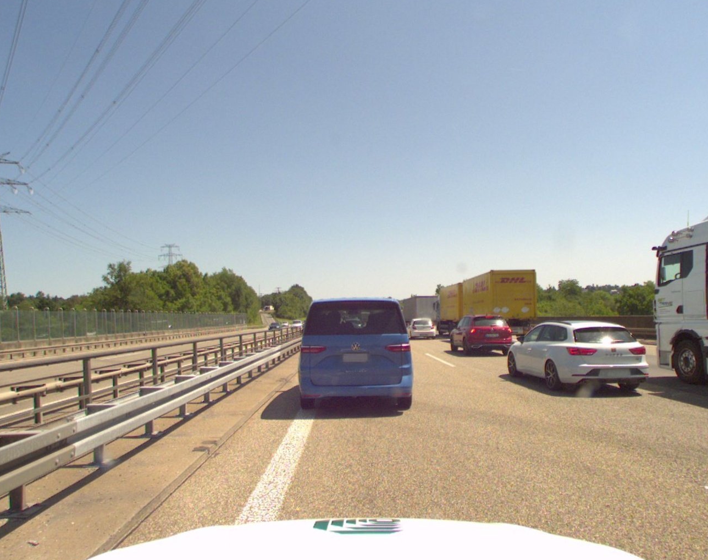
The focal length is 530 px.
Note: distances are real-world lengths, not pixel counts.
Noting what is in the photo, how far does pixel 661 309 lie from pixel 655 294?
1.47ft

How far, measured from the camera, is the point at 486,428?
7053 mm

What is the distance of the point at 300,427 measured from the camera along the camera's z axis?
290 inches

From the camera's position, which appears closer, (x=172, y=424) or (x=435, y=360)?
(x=172, y=424)

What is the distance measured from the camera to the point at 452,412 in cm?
840

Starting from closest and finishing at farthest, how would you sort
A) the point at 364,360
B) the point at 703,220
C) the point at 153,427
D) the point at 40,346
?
the point at 153,427 → the point at 364,360 → the point at 703,220 → the point at 40,346

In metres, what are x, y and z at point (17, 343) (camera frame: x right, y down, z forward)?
(-24.12, 4.53, 37.76)

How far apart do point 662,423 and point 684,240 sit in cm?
647

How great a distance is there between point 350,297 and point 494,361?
1063 cm

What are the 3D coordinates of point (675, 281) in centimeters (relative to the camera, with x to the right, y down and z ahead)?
(736, 4, 1233)

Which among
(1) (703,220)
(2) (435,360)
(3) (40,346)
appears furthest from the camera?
(3) (40,346)

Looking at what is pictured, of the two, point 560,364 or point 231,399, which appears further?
point 560,364

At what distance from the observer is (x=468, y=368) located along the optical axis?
15.8m

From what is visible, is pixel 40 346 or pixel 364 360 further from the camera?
pixel 40 346

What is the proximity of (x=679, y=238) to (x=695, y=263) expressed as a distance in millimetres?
898

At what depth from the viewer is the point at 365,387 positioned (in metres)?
8.22

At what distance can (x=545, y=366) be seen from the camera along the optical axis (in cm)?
1137

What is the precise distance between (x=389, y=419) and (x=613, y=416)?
341 centimetres

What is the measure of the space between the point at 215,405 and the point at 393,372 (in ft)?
10.3

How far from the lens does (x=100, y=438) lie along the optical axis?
4553 millimetres

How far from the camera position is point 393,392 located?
27.4 ft

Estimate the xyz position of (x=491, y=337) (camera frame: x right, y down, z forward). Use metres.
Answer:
(5.33, 2.22, 20.62)

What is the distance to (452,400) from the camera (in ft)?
31.6
